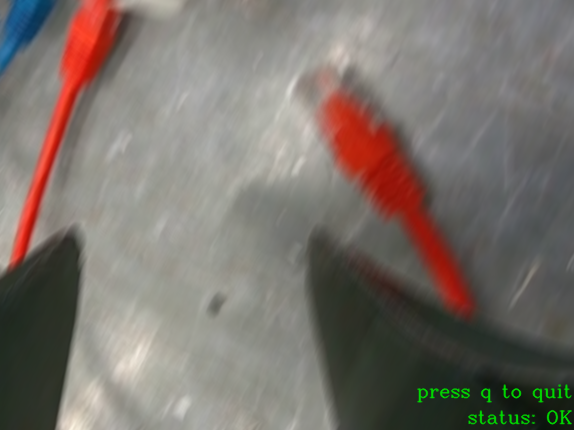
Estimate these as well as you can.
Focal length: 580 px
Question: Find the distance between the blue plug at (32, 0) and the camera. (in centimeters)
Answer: 18.1

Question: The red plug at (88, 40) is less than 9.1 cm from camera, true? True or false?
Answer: false

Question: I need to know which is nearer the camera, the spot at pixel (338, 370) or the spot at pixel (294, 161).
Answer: spot at pixel (338, 370)

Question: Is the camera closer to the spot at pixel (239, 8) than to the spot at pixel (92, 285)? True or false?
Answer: true

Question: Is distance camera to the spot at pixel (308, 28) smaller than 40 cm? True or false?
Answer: true

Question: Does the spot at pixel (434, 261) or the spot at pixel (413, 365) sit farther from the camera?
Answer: spot at pixel (434, 261)

